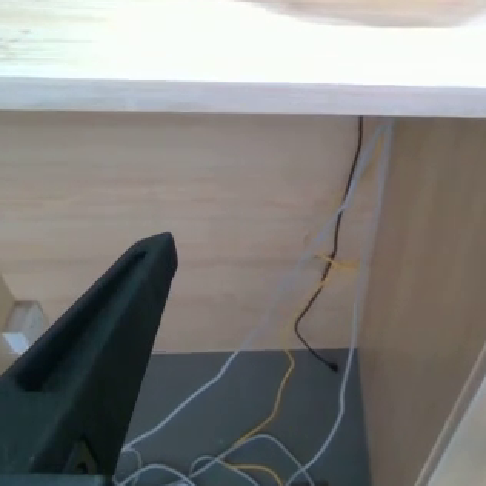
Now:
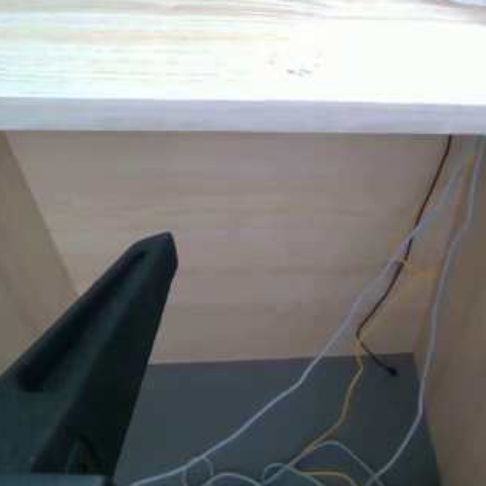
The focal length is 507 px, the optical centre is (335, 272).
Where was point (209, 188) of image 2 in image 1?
[123, 178]
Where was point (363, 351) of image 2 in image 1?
[301, 346]
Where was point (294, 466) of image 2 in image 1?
[223, 459]
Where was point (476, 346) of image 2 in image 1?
[390, 341]
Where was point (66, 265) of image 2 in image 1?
out of view
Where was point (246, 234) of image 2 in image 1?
[167, 225]
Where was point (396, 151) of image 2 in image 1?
[307, 142]
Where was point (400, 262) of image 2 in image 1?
[328, 255]
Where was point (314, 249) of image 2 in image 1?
[238, 241]
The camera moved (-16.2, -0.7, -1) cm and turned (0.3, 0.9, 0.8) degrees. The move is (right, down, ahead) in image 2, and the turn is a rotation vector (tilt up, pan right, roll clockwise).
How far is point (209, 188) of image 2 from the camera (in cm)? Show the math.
Same point in image 1: (123, 178)
Lens distortion: small
Corrected for the turn = (123, 178) rotated by (-0.3, -0.9, -0.8) degrees = (113, 183)
Parallax in x = 113 - 209 = -96 px
Pixels from centre = 113 - 335 = -222 px
Depth = (focal length * move right - pixels from centre * move ahead) / parallax = (507 * (-16.2) - (-222) * (-1)) / (-96) = (-8213.4 - 222) / (-96) = -8435.4 / (-96) = 87.9 cm
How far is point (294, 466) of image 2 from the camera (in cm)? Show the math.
Same point in image 1: (223, 459)
Lens distortion: small
Corrected for the turn = (223, 459) rotated by (-0.3, -0.9, -0.8) degrees = (217, 464)
Parallax in x = 217 - 294 = -77 px
Pixels from centre = 217 - 335 = -118 px
Depth = (focal length * move right - pixels from centre * move ahead) / parallax = (507 * (-16.2) - (-118) * (-1)) / (-77) = (-8213.4 - 118) / (-77) = -8331.4 / (-77) = 108.2 cm
